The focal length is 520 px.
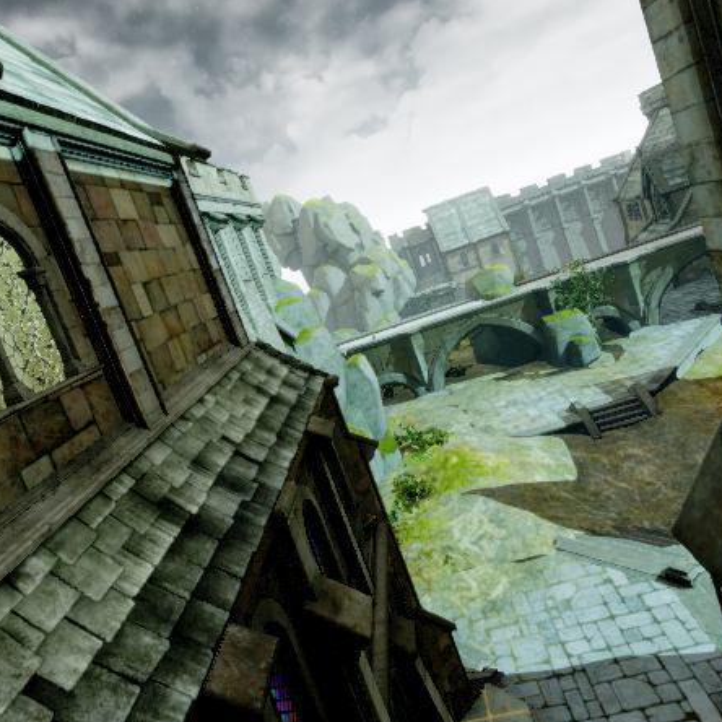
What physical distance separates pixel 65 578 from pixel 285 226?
6890 cm

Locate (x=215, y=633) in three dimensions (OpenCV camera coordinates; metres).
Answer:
(-1.23, 2.24, 4.54)

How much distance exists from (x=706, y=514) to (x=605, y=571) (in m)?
12.4

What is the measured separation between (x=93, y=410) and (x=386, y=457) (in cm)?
2080

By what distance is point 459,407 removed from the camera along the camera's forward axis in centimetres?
3350

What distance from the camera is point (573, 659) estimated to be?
1480cm

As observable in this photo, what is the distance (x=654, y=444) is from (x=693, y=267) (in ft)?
78.7

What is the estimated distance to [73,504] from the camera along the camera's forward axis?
188 inches

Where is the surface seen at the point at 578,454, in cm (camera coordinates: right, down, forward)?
(977, 408, 2496)

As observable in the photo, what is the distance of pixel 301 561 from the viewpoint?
683cm

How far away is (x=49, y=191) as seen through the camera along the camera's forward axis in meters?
5.70

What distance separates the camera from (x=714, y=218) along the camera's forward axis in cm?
532

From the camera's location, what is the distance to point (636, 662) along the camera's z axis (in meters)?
14.2

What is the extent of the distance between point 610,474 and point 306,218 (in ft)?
173

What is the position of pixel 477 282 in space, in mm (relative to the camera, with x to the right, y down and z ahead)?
(8403, -5948, 38298)

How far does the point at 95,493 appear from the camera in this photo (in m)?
5.07

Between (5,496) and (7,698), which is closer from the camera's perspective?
(7,698)

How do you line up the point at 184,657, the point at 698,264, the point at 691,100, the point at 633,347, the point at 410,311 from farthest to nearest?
the point at 410,311
the point at 698,264
the point at 633,347
the point at 691,100
the point at 184,657

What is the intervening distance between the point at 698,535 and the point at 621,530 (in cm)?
1473

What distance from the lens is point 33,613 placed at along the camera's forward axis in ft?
12.6

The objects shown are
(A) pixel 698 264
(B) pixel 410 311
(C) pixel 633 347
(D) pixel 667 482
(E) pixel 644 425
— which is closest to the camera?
(D) pixel 667 482

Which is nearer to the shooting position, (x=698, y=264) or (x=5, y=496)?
(x=5, y=496)

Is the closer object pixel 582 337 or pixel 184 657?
pixel 184 657
